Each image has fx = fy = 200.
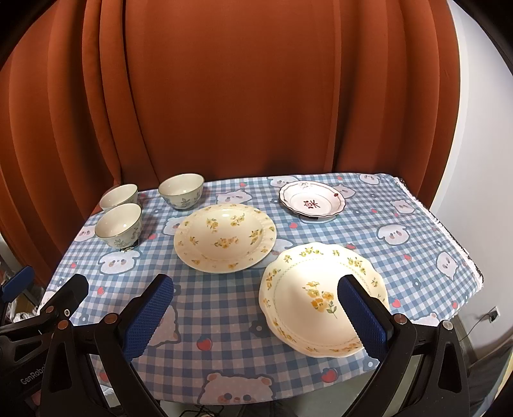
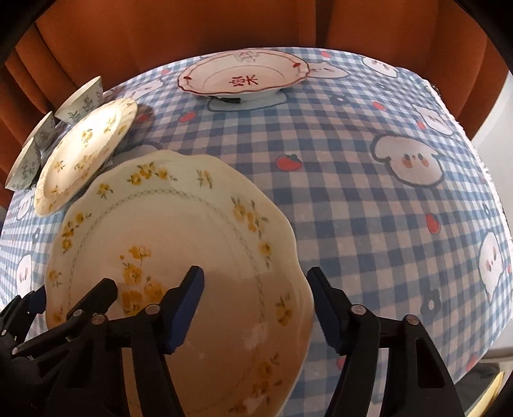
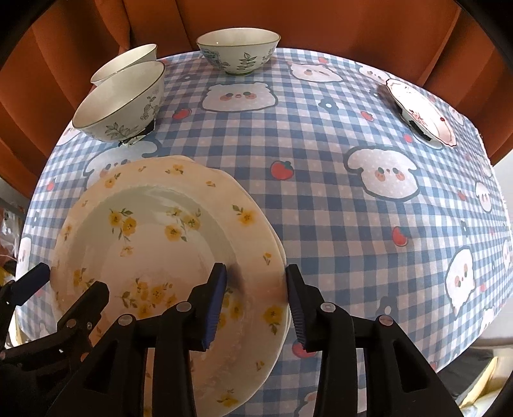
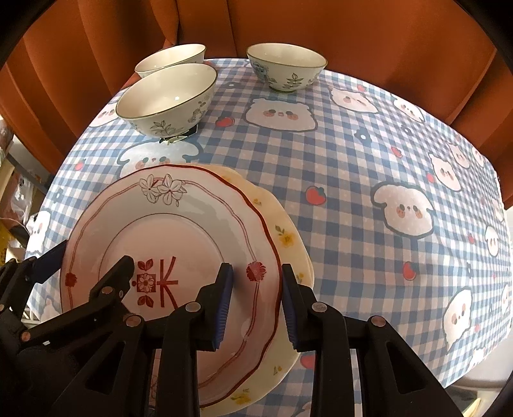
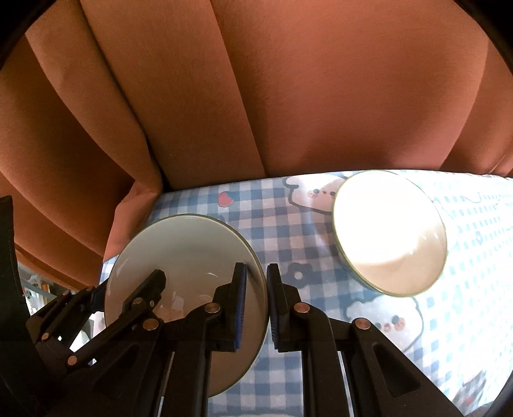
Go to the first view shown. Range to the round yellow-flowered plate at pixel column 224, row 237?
42 cm

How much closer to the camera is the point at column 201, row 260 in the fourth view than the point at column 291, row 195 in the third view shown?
4 cm

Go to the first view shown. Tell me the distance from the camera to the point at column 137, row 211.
40 cm

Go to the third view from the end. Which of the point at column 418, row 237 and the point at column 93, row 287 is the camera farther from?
the point at column 418, row 237

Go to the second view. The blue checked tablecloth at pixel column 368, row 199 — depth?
15 cm

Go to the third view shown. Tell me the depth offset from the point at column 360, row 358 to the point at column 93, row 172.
6 cm

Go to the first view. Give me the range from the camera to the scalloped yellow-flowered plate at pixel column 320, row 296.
30 cm

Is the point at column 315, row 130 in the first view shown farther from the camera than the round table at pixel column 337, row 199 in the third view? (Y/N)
Y

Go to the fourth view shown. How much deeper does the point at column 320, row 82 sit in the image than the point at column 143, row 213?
16 cm

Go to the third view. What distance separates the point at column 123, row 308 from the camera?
12 cm

